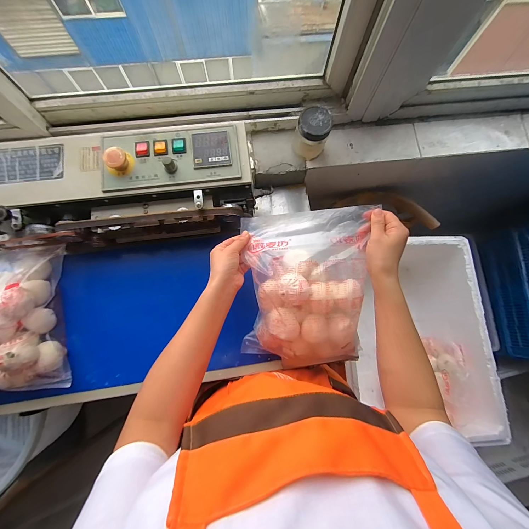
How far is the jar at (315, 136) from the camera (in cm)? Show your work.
Opposite edges: (322, 106), (304, 159)
Physical span ≈ 14.5 cm
Apparent span = √((322 - 304)² + (159 - 106)²) = 56 px
Focal length ≈ 250 px
Distance = focal length · physical span / apparent span = 250 · 14.5 / 56 = 64.7 cm
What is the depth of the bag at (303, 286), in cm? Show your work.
Opposite edges: (309, 210), (309, 365)
Physical span ≈ 28.3 cm
Apparent span = 365 - 210 = 155 px
Distance = focal length · physical span / apparent span = 250 · 28.3 / 155 = 45.6 cm
